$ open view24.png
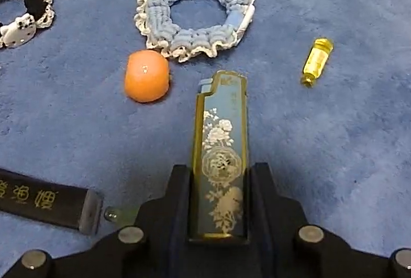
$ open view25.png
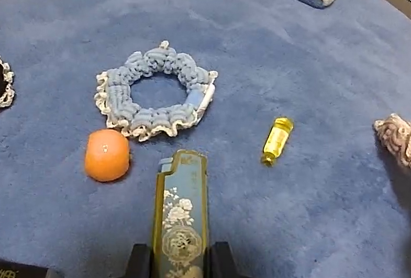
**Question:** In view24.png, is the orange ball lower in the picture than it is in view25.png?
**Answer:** no

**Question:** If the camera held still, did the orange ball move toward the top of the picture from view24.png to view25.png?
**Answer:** no

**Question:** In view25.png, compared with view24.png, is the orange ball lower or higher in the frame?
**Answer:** lower

